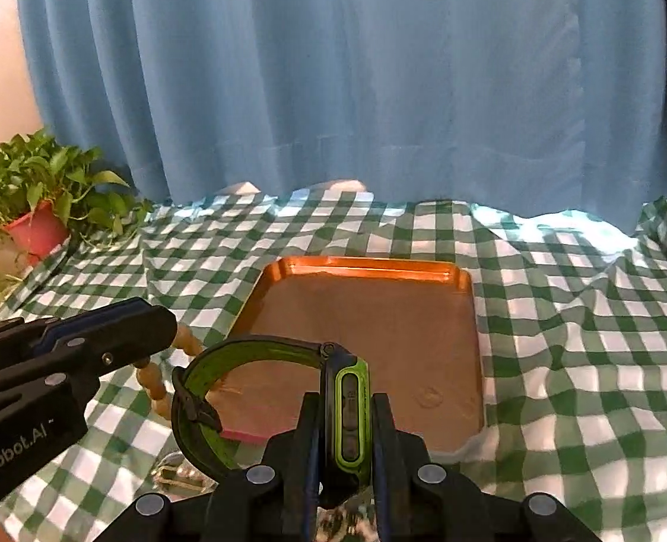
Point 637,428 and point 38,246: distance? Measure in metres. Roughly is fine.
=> 0.93
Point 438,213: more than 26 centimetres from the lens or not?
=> yep
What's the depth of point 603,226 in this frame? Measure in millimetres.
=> 486
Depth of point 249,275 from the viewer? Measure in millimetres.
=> 460
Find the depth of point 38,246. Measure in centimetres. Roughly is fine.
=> 55
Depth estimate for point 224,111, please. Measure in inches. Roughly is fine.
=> 24
